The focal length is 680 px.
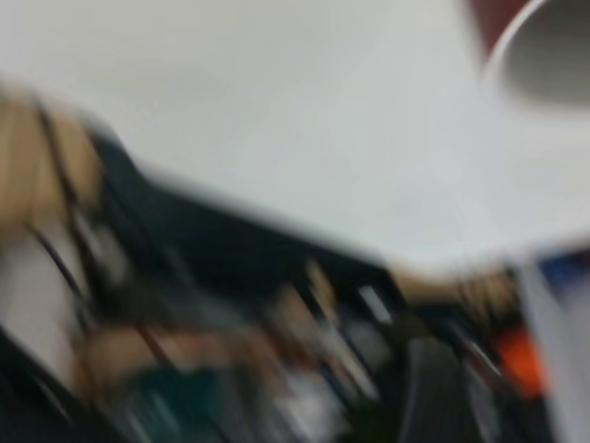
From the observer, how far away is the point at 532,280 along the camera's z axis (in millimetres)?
1583

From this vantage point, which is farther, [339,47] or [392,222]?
[392,222]

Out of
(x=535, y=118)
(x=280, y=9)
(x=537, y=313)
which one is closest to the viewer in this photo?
(x=280, y=9)

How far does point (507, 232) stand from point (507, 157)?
18.7 centimetres

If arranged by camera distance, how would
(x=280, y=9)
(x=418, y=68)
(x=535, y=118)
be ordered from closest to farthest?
(x=280, y=9)
(x=418, y=68)
(x=535, y=118)

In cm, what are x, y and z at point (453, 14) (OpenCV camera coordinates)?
(7.1, -9.3, 31.0)

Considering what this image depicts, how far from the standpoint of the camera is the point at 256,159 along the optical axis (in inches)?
16.83

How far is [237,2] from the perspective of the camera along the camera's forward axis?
0.949 ft

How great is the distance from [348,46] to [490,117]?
12.8 centimetres

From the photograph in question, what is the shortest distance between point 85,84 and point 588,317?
139.2 cm

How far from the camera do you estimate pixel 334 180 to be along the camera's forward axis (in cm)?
47.3

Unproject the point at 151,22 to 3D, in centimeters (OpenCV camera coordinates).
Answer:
(-6.0, -8.4, 29.6)

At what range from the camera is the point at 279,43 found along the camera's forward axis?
0.318 metres

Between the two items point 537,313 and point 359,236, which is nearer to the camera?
point 359,236

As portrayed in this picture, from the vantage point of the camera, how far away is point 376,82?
35.9 cm

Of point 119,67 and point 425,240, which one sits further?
point 425,240

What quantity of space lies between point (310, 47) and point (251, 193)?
168 mm

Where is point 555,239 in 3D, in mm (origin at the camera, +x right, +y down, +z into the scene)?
(260, 18, 682)

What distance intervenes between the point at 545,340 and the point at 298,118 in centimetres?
132.5

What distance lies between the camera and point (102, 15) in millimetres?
289

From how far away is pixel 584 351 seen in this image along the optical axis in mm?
1476

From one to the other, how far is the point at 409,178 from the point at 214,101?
0.601ft

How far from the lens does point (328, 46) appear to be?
1.065 ft
